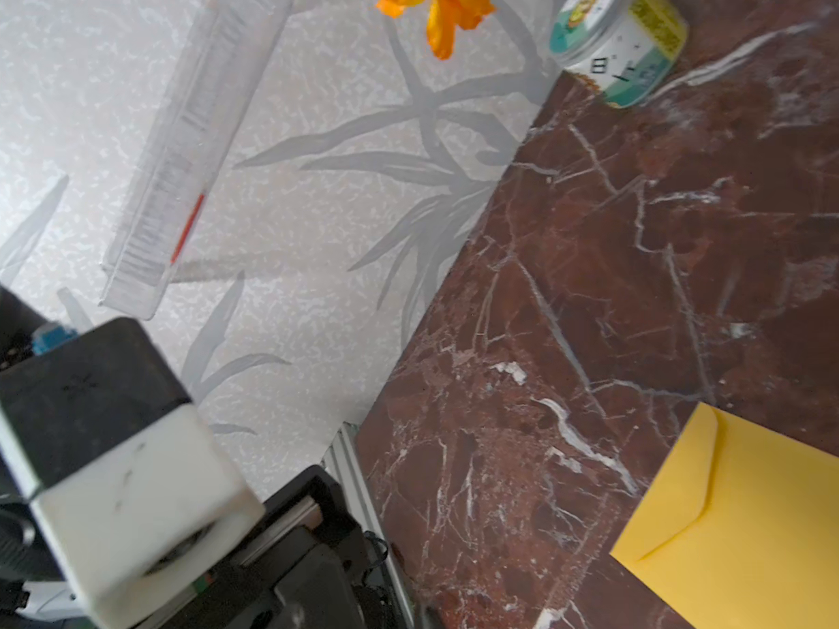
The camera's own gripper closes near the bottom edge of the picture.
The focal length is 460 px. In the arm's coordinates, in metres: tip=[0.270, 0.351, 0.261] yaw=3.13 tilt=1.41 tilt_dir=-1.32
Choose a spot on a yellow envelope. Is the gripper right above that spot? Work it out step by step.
Yellow envelope: at (773, 538)
Going straight down, the gripper lands at: (358, 623)
Error right in the picture ≈ 0.008 m
Error up in the picture ≈ 0.081 m
Picture right, in the arm's axes = (cos(yaw), sin(yaw)) = (cos(3.13), sin(3.13)) = (-1.000, 0.012)
Picture up, in the arm's axes = (-sin(yaw), cos(yaw)) = (-0.012, -1.000)
Move = error right × picture right + error up × picture up = 0.008 × (-1.000, 0.012) + 0.081 × (-0.012, -1.000) = (-0.009, -0.081) m
Target = tip + move = (0.270, 0.351) + (-0.009, -0.081) = (0.261, 0.270) m
Length of the move = √((-0.009)² + (-0.081)²) = 0.081 m
Lined up (within 0.02 m)? 0.081 ≥ 0.02, so no
